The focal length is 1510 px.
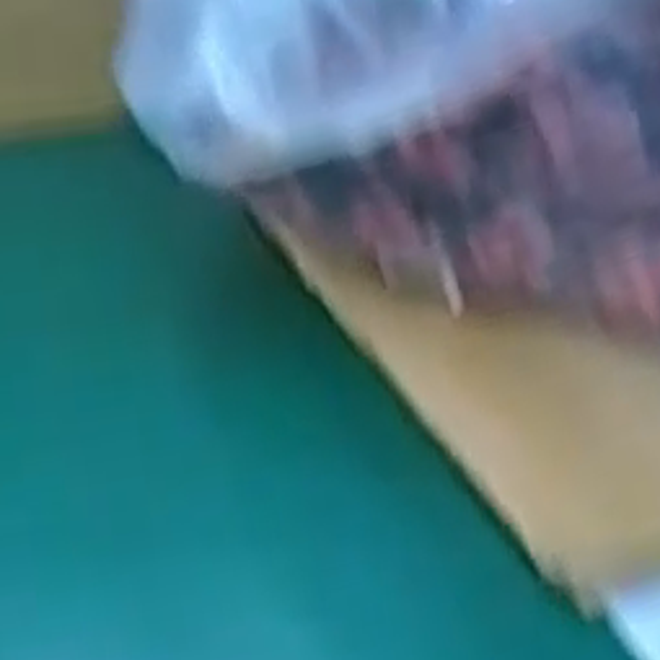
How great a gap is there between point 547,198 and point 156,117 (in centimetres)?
17.9

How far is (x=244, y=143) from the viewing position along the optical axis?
688 mm

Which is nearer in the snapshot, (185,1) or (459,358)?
(185,1)

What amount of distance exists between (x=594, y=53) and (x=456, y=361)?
173 millimetres

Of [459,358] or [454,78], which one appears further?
[459,358]

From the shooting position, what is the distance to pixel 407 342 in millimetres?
754

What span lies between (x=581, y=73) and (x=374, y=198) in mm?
118

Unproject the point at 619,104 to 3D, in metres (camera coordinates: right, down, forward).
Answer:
(0.129, -0.100, 0.659)

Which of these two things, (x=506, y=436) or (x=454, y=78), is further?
(x=506, y=436)

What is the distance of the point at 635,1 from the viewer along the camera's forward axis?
647 millimetres

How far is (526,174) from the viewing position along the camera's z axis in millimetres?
662

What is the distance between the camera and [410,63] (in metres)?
0.67

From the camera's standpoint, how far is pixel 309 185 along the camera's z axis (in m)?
0.72

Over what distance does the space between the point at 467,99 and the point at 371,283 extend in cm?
11.5

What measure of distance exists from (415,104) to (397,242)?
0.07 meters

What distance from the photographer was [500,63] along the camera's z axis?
66.1cm

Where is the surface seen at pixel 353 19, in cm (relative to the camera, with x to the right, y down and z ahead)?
(1.0, -13.7, 66.3)

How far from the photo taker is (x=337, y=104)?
2.221 ft

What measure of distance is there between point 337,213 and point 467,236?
0.221ft

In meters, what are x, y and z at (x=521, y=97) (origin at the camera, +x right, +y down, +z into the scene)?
(0.086, -0.105, 0.670)

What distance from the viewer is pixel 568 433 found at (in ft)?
2.37
